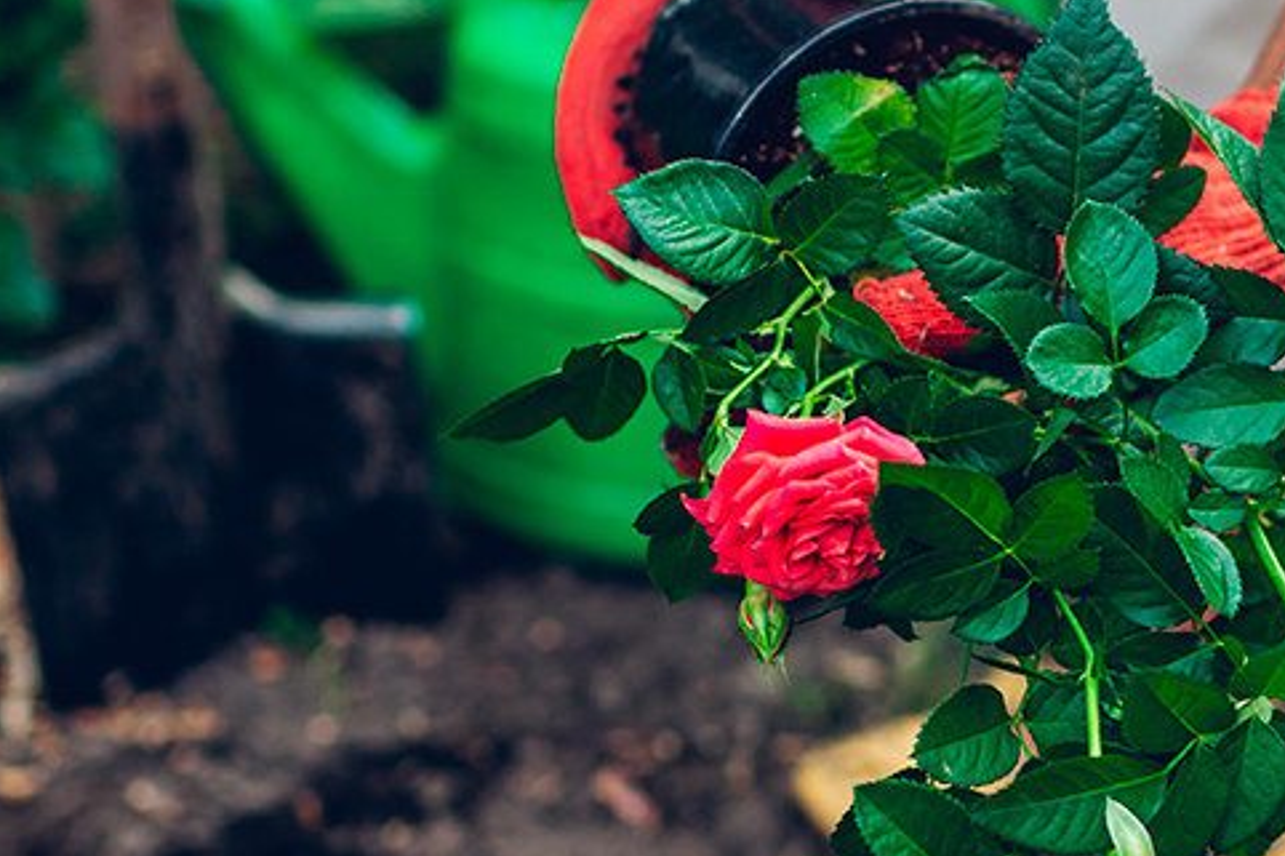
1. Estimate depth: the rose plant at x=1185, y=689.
65.0 centimeters
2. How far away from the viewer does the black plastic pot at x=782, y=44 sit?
82.1 centimeters
